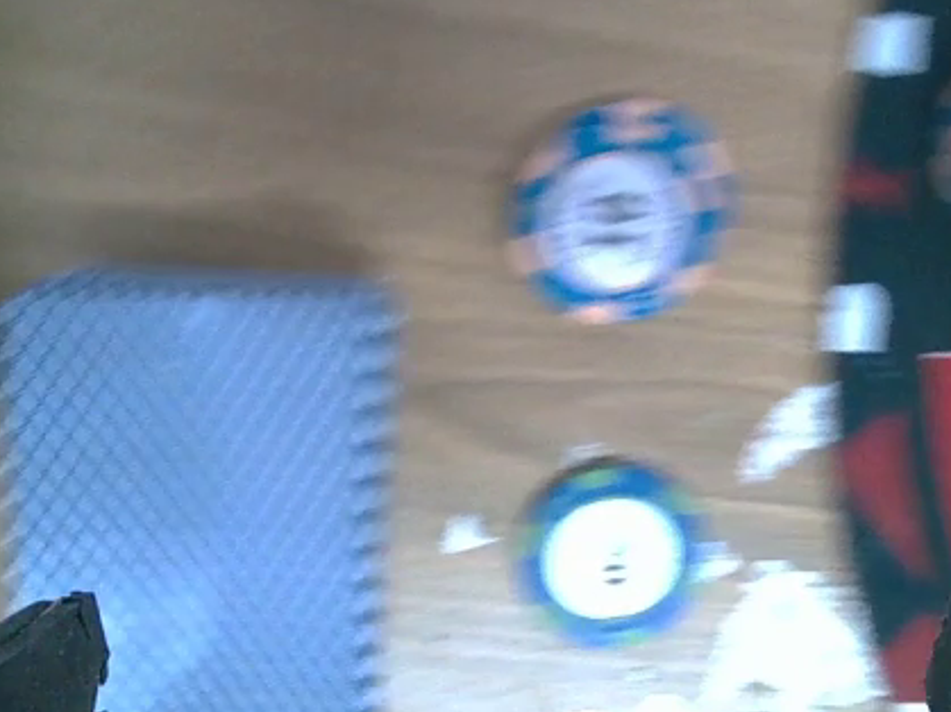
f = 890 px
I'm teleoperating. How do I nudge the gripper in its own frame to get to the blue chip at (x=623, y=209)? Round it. right by 2 centimeters; up by 2 centimeters; forward by 10 centimeters
